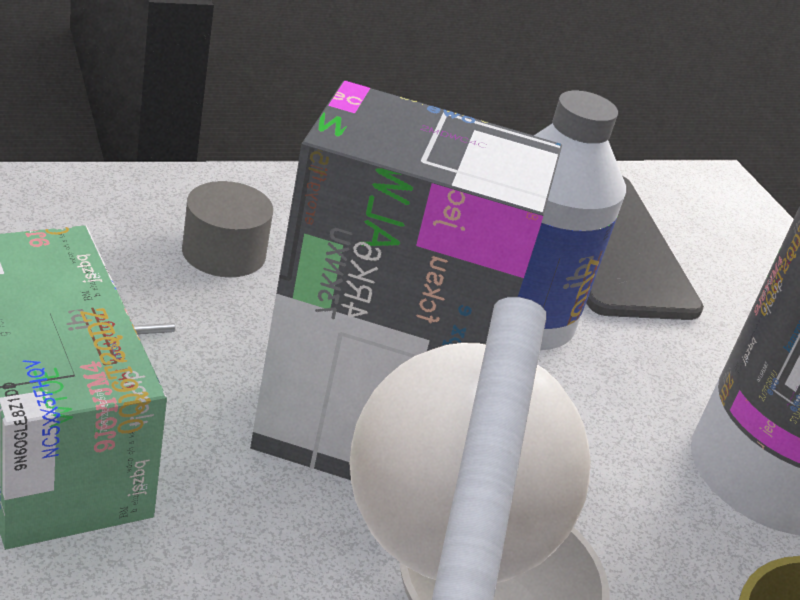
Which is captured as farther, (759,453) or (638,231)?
(638,231)

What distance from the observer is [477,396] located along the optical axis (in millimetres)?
253

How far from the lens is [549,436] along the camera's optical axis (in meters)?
0.26

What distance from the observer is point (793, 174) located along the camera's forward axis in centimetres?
253.8

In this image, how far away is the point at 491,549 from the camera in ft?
0.77

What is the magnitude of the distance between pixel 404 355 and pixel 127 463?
4.71 inches

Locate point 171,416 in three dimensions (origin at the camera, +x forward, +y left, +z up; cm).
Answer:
(55.5, 10.6, -5.4)

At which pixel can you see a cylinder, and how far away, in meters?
(227, 228), 0.628 meters

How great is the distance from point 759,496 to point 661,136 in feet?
6.81

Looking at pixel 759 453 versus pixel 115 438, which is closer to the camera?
pixel 115 438

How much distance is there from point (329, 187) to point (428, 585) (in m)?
0.17

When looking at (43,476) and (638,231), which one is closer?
(43,476)

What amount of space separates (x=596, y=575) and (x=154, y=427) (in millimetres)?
188

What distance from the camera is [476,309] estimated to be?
18.72 inches

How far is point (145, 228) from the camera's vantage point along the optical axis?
0.67m

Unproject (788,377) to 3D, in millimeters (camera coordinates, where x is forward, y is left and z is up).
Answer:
(535, -173, -35)

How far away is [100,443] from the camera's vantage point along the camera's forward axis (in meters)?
0.46

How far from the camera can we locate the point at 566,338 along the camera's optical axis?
0.66m
